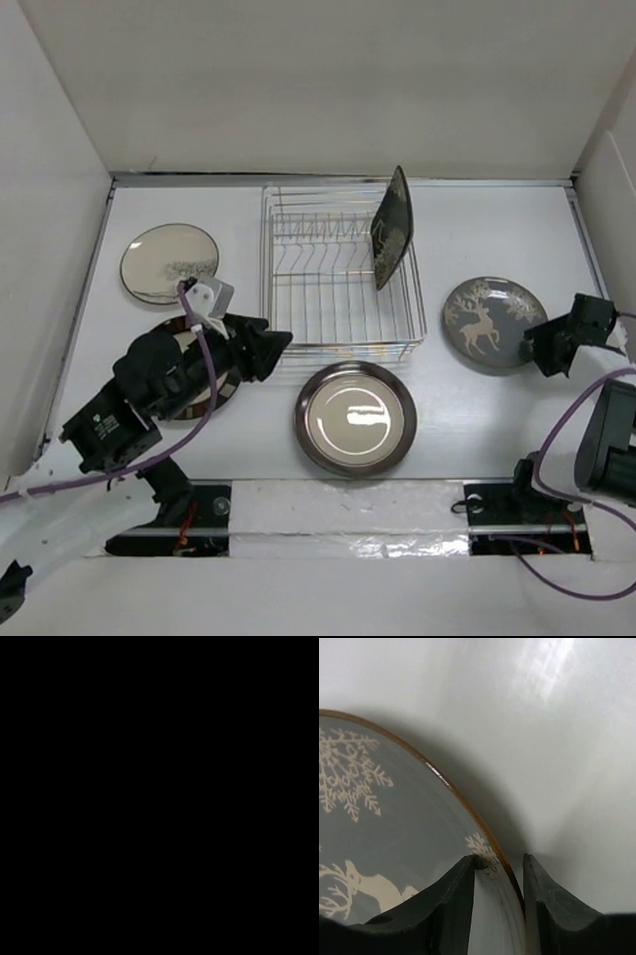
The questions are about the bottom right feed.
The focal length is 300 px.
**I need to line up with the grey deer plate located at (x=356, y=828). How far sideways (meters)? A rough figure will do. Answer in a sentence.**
Taken left-right from the claw, the grey deer plate located at (x=356, y=828) is located 0.09 m to the left.

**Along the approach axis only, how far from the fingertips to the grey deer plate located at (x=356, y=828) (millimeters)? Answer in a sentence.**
The approach depth from the fingertips to the grey deer plate located at (x=356, y=828) is about 35 mm.

